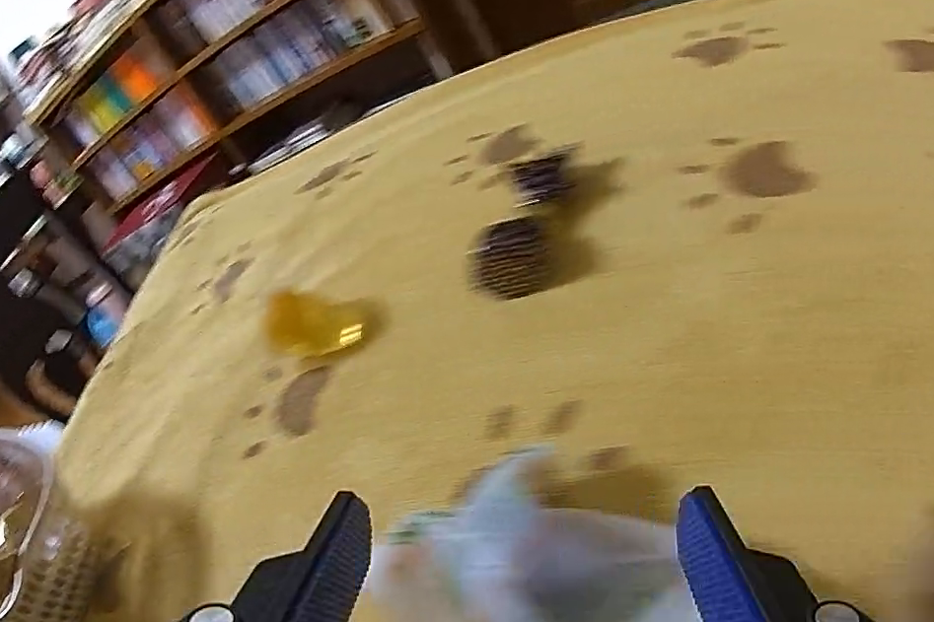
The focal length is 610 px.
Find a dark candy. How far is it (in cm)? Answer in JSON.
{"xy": [514, 270], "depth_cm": 26.2}
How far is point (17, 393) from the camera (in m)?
0.628
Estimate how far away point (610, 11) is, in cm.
154.8
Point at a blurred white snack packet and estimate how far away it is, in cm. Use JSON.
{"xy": [558, 620], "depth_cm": 15.0}
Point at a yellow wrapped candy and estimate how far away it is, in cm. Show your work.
Pixel: (317, 324)
Edges: (313, 359), (325, 297)
Size in pixels = sqrt((325 - 313)^2 + (359 - 297)^2) = 63 px
Physical size ≈ 3.2 cm
Depth = focal length * physical size / size in pixels = 610 * 3.2 / 63 = 31.0 cm
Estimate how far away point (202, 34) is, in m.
1.516
